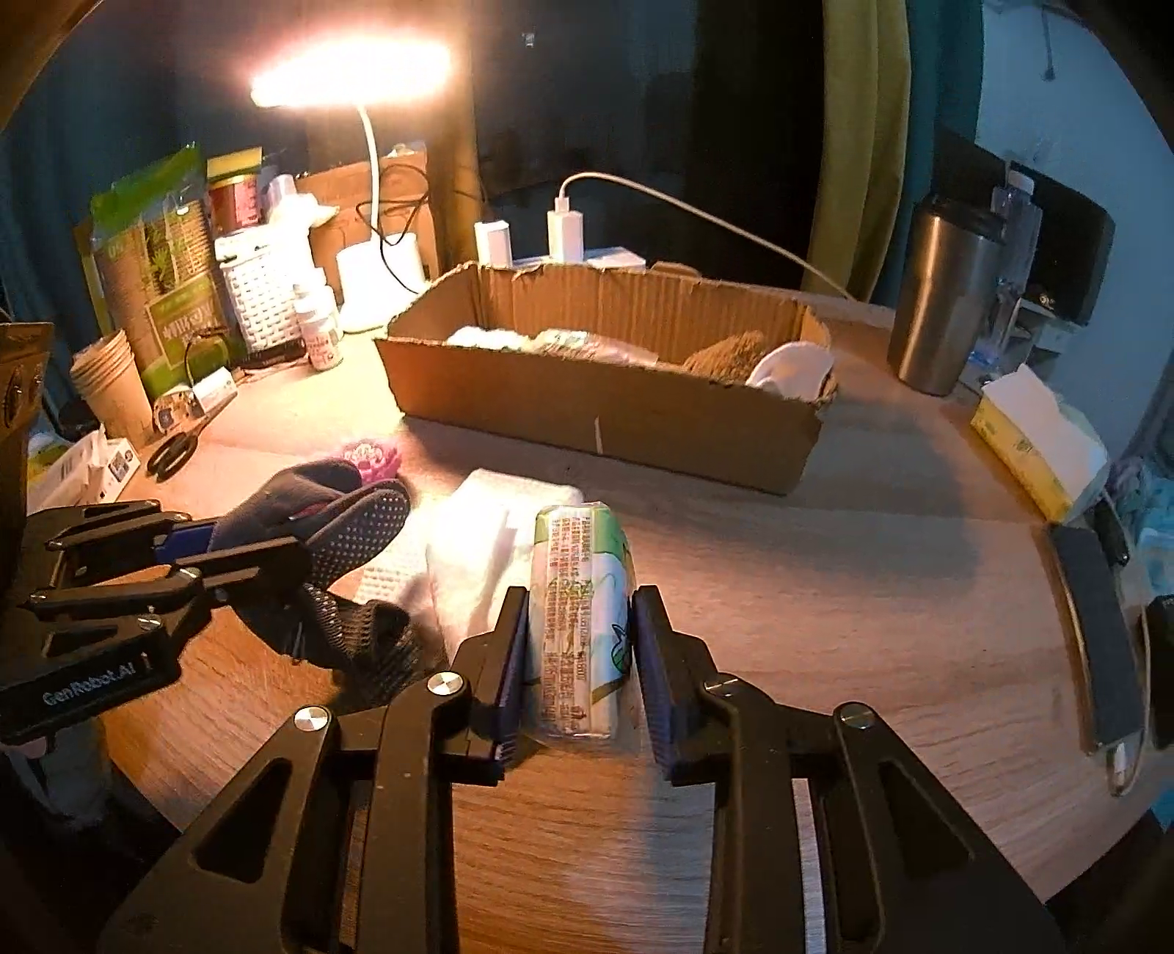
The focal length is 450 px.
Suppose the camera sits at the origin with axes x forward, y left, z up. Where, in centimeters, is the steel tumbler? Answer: (24.0, -28.2, 14.3)
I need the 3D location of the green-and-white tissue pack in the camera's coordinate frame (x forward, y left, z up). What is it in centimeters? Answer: (10.5, -0.1, -3.1)
